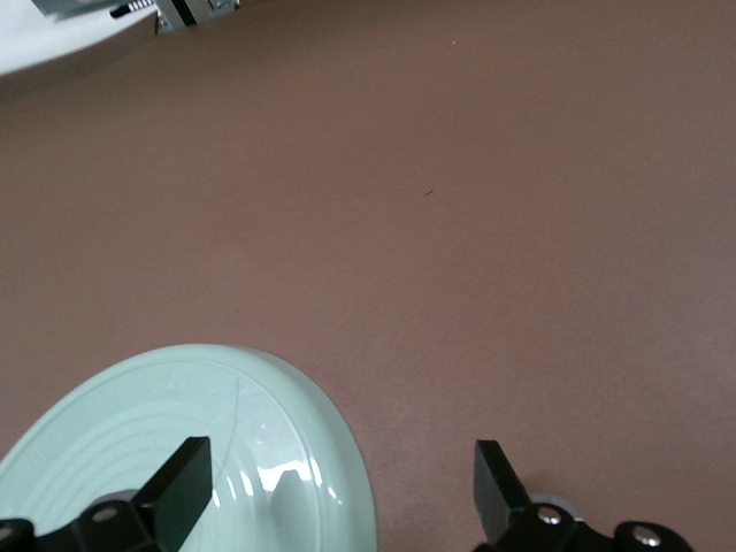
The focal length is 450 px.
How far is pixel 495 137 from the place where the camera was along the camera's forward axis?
26.3cm

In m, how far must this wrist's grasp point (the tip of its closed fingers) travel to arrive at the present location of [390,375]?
0.048

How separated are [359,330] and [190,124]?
22.6cm

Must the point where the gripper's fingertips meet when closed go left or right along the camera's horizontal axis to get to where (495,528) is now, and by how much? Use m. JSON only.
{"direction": "right", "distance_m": 0.044}

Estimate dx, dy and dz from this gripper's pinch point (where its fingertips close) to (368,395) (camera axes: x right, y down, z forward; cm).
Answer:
(0.9, -1.1, 3.7)

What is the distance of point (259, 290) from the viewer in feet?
0.798

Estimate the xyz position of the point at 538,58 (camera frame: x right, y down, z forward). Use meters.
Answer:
(0.109, -0.146, 0.289)

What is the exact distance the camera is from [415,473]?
7.11 inches

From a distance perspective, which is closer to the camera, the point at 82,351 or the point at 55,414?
the point at 55,414

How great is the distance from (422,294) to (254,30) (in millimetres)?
306

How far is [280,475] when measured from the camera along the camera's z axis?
0.560 feet

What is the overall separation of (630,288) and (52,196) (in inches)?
15.05

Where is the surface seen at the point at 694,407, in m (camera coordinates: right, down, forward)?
(0.125, 0.049, 0.171)

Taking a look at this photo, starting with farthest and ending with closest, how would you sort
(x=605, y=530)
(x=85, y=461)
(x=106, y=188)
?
(x=106, y=188) > (x=85, y=461) > (x=605, y=530)

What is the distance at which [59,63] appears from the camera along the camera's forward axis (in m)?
0.436

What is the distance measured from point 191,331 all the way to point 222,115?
0.178 metres

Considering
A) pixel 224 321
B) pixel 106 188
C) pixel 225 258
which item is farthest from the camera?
pixel 106 188

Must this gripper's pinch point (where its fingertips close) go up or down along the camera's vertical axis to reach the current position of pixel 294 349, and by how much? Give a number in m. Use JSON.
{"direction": "up", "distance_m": 0.029}

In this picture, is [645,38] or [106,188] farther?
[106,188]

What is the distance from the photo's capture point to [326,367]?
0.697ft

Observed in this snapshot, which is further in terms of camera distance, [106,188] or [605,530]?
[106,188]

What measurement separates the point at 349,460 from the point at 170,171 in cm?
24.0

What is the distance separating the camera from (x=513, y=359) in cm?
19.5

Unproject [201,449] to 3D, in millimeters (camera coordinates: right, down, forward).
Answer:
(-55, 54, 143)

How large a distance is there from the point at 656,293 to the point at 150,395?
23.2 centimetres

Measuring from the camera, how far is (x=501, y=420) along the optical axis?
18.4 cm

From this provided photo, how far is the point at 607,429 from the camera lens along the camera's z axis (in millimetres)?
173
